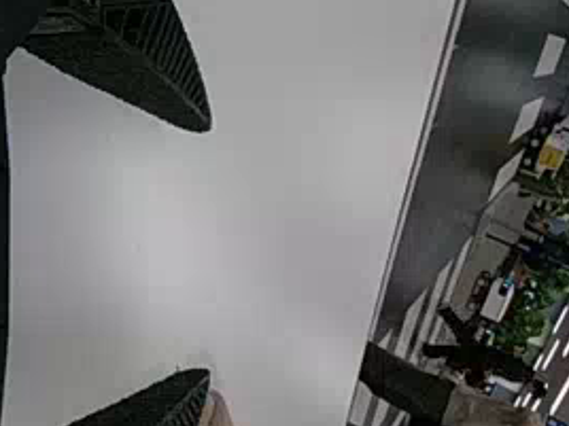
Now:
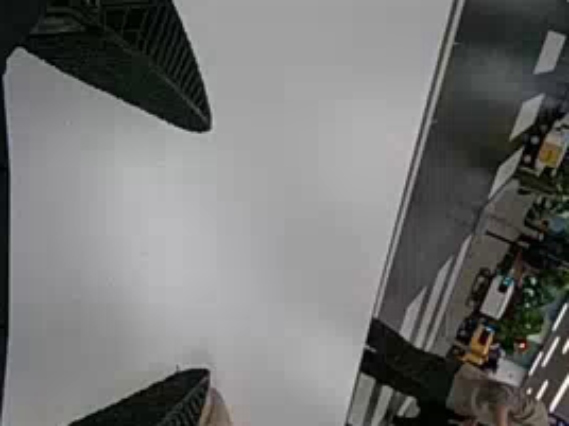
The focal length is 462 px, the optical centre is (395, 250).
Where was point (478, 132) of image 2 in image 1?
[478, 135]
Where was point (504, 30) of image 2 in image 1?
[504, 33]
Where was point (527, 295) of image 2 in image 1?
[527, 298]
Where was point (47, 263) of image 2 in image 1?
[47, 263]
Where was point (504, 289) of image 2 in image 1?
[504, 291]
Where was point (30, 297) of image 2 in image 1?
[30, 297]
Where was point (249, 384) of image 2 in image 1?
[249, 385]
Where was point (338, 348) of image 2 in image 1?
[339, 348]
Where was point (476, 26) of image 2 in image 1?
[476, 28]
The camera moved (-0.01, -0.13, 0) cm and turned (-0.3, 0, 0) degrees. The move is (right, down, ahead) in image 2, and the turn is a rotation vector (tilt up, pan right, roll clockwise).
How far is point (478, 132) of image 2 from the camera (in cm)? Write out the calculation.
In image 1: (478, 135)
Lens distortion: small
With the camera's turn undone = (478, 135) rotated by (0.3, 0, 0) degrees = (478, 132)
Disparity in x = 478 - 478 = 0 px, too small to triangulate
Depth ~ 459.4 cm
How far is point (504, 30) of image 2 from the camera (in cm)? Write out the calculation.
In image 1: (504, 33)
Lens distortion: small
With the camera's turn undone = (504, 33) rotated by (0.3, 0, 0) degrees = (504, 30)
Disparity in x = 504 - 504 = 0 px, too small to triangulate
Depth ~ 395.4 cm
